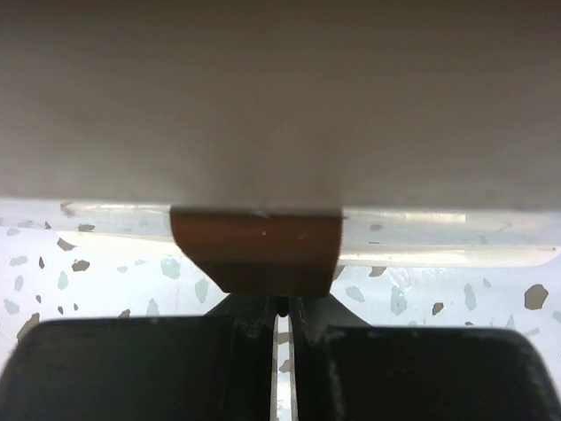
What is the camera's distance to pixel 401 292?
0.241 meters

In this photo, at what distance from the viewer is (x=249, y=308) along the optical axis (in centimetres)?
8.5

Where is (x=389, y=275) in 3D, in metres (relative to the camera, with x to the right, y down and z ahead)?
(0.077, 0.046, 0.243)

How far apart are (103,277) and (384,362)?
27.2cm

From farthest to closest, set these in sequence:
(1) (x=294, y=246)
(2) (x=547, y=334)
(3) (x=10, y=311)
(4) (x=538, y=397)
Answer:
(3) (x=10, y=311) → (2) (x=547, y=334) → (1) (x=294, y=246) → (4) (x=538, y=397)

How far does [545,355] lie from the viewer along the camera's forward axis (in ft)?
0.749

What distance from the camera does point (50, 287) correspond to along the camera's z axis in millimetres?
263

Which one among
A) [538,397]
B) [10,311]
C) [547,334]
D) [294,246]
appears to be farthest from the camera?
[10,311]

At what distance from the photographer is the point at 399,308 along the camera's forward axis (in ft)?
0.786

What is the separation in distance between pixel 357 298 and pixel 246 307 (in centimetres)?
17.3

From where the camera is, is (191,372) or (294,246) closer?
(191,372)

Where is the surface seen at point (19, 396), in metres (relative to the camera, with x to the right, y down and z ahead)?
(-0.022, 0.016, 0.030)

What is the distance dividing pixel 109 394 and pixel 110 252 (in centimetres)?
25.9

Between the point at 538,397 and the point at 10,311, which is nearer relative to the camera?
the point at 538,397

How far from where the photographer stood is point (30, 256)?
267mm

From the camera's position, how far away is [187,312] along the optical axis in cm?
25.2

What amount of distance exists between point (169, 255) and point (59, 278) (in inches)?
3.45

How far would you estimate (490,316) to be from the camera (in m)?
0.234

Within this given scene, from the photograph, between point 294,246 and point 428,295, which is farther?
point 428,295

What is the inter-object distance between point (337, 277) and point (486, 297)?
10.4cm

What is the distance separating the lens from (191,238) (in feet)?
0.242

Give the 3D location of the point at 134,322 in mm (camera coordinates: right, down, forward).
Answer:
(-14, 11, 34)
